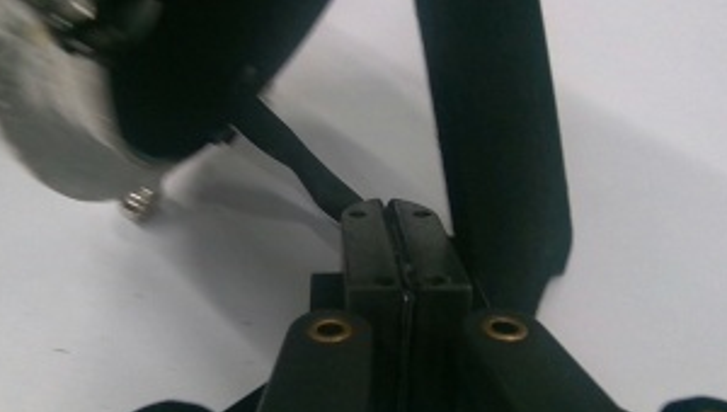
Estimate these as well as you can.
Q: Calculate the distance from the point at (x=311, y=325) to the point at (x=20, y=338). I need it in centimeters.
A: 8.9 cm
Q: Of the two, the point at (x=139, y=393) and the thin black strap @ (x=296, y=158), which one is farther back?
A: the thin black strap @ (x=296, y=158)
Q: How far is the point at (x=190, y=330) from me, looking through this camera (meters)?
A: 0.126 m
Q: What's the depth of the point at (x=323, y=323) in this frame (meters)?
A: 0.072 m
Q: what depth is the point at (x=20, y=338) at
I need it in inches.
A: 4.7 in
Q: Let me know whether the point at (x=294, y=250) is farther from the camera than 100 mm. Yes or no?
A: yes
